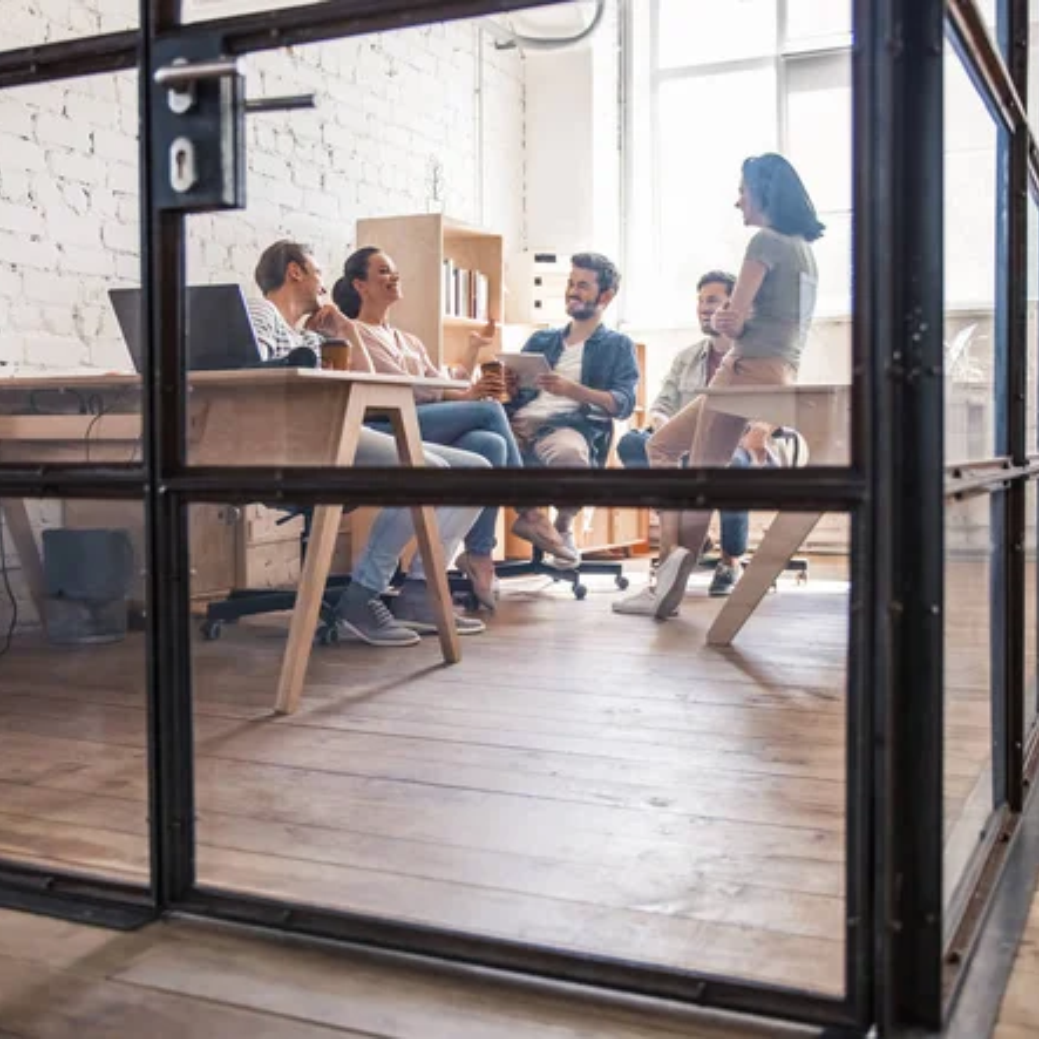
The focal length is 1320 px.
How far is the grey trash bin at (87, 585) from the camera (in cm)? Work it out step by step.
Edge pixels: (87, 528), (87, 644)
True size ≈ 32.2 cm
Size in pixels = 644 - 528 = 116 px
Distance from the camera = focal length · true size / size in pixels = 1320 · 32.2 / 116 = 366.4 cm
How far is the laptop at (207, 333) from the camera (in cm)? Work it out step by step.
Edge pixels: (120, 329), (252, 325)
True size ≈ 28.2 cm
Size in pixels = √((252 - 120)² + (329 - 325)²) = 132 px
Distance from the camera = focal length · true size / size in pixels = 1320 · 28.2 / 132 = 282.0 cm
